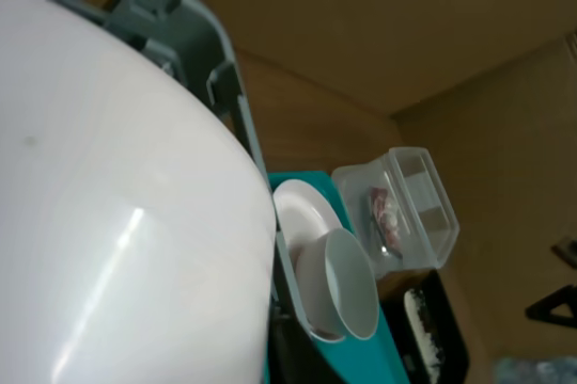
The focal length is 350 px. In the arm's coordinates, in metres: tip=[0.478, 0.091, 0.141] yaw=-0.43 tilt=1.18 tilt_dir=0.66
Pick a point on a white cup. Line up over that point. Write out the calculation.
White cup: pixel (330, 310)
Spot straight below the gripper: (31, 344)
Gap right in the image ≈ 0.239 m
Gap up in the image ≈ 0.046 m
Image right, in the arm's axes = (cos(yaw), sin(yaw)) = (cos(-0.43), sin(-0.43)) = (0.909, -0.417)
Image up, in the arm's axes = (-sin(yaw), cos(yaw)) = (0.417, 0.909)
Move = gap right * image right + gap up * image up = 0.239 * (0.909, -0.417) + 0.046 * (0.417, 0.909) = (0.236, -0.058) m
Target = tip + move = (0.478, 0.091) + (0.236, -0.058) = (0.714, 0.033) m
Length of the move = sqrt(0.236^2 + (-0.058)^2) = 0.243 m
Lined up before the move (within 0.02 m)? 0.243 >= 0.02, so no
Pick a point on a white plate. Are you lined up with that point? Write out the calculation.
White plate: pixel (307, 217)
Spot straight below the gripper: (31, 344)
Gap right in the image ≈ 0.271 m
Gap up in the image ≈ 0.169 m
Image right, in the arm's axes = (cos(yaw), sin(yaw)) = (cos(-0.43), sin(-0.43)) = (0.909, -0.417)
Image up, in the arm's axes = (-sin(yaw), cos(yaw)) = (0.417, 0.909)
Move = gap right * image right + gap up * image up = 0.271 * (0.909, -0.417) + 0.169 * (0.417, 0.909) = (0.317, 0.041) m
Target = tip + move = (0.478, 0.091) + (0.317, 0.041) = (0.795, 0.132) m
Length of the move = sqrt(0.317^2 + 0.041^2) = 0.320 m
Lined up (within 0.02 m)? 0.320 >= 0.02, so no
